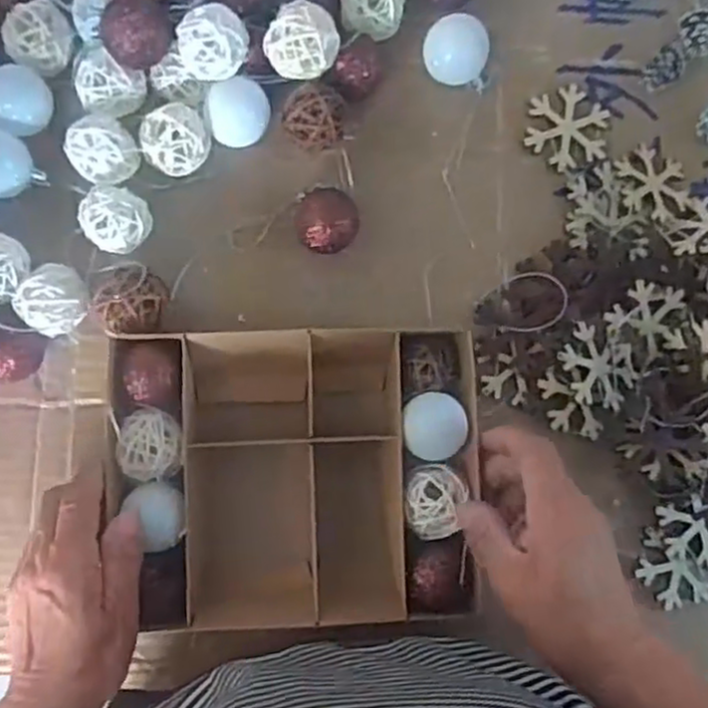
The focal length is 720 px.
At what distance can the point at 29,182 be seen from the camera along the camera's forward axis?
0.426 metres

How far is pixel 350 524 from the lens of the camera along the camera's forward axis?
1.382ft

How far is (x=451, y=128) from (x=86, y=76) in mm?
219

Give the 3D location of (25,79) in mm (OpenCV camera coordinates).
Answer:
(-190, -158, 418)

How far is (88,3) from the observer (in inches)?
16.41

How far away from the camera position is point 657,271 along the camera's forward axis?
18.59 inches

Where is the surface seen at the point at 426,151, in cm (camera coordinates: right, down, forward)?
(4.5, -12.5, 45.6)

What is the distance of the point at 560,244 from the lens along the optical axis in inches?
18.23

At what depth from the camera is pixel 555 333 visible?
455mm

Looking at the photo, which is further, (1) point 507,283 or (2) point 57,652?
(1) point 507,283

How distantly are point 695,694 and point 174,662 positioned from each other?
0.910 ft

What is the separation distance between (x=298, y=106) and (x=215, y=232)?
89mm

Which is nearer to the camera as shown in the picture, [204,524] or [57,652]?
[57,652]

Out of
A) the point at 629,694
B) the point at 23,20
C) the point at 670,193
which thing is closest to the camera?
the point at 629,694

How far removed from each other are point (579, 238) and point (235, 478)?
0.260 meters

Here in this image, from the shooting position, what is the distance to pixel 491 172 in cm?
46.6

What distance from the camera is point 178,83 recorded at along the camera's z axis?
16.63 inches

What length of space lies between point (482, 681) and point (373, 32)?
360 millimetres

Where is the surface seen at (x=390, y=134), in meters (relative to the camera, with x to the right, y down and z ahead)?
(0.022, -0.134, 0.453)

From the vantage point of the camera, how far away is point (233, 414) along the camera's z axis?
42.4cm

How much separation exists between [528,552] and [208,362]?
0.660 ft

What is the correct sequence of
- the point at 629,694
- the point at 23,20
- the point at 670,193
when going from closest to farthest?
1. the point at 629,694
2. the point at 23,20
3. the point at 670,193

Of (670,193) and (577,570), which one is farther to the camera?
(670,193)
